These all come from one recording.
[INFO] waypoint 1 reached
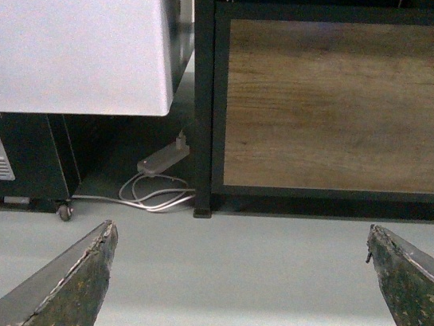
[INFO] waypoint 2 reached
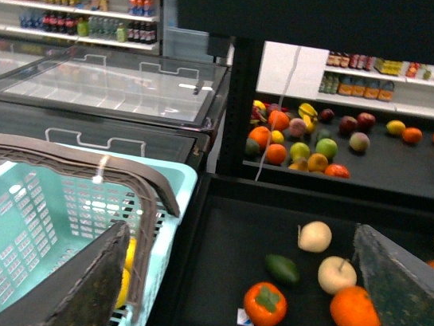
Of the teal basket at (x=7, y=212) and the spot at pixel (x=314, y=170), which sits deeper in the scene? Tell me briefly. The spot at pixel (x=314, y=170) is farther.
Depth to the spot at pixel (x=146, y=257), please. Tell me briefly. About 0.28 m from the camera.
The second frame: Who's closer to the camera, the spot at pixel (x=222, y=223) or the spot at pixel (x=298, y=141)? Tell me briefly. Pretty sure it's the spot at pixel (x=222, y=223).
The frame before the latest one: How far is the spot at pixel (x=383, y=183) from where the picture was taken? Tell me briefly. It's roughly 0.80 m from the lens.
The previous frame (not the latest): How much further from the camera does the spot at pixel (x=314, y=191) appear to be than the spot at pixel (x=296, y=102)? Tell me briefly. 0.13 m.
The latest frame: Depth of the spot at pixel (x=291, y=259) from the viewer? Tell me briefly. The camera is 0.82 m from the spot at pixel (x=291, y=259).
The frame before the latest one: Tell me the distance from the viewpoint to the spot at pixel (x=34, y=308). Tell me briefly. Approximately 0.06 m.
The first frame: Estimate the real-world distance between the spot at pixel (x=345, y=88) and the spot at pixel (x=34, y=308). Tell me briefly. 0.71 m
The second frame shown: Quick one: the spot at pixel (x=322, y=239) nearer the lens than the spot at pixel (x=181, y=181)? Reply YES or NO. NO.
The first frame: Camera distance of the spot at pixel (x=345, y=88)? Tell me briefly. About 0.67 m from the camera.
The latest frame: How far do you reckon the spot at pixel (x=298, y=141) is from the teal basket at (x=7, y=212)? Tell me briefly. Somewhere around 1.18 m.
